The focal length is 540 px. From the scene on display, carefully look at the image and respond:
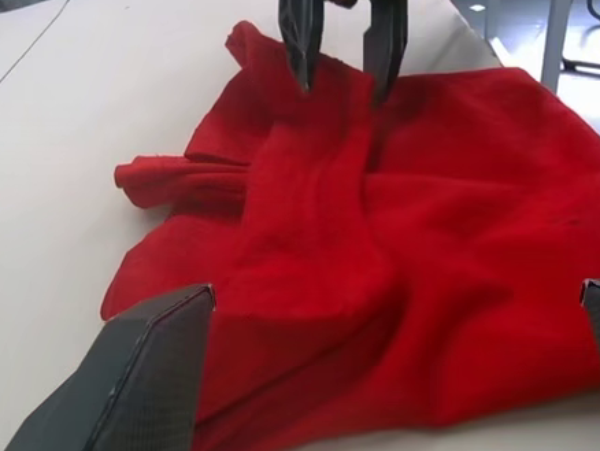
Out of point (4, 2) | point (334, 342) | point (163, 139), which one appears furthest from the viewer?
point (4, 2)

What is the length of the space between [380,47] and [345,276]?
0.15 meters

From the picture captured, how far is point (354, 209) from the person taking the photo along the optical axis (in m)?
0.23

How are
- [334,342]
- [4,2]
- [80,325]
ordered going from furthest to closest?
[4,2] → [80,325] → [334,342]

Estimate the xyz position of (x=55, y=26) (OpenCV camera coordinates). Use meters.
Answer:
(-0.347, -0.282, 0.804)

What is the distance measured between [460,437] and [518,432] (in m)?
0.02

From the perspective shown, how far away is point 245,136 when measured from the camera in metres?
0.30

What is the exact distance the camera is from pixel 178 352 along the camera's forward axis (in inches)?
3.21

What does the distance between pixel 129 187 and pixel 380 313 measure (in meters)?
0.16

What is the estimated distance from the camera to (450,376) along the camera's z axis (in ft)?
0.55

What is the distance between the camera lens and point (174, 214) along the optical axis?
0.27 m

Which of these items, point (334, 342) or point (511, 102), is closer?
point (334, 342)

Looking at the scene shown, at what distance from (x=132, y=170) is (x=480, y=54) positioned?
9.86 inches

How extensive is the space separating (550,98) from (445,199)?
0.373 feet

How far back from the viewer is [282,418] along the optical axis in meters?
0.17

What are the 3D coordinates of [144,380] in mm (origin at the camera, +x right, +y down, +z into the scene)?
(-19, 20, 68)

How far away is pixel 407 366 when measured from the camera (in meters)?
0.17

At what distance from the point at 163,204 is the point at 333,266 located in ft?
0.44

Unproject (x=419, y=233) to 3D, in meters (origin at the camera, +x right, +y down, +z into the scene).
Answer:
(0.048, 0.003, 0.214)

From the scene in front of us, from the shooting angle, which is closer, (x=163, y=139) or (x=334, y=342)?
(x=334, y=342)

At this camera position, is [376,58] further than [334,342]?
Yes

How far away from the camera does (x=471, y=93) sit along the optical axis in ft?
0.99

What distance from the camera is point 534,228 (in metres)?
0.20
